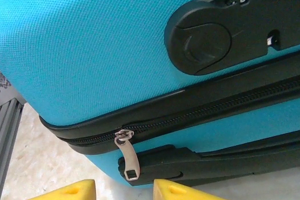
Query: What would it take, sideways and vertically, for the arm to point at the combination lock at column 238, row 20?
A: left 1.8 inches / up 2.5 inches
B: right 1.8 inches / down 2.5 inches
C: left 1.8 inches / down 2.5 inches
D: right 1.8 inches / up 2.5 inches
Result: D
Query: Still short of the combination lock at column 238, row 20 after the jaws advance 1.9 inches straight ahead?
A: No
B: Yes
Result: A
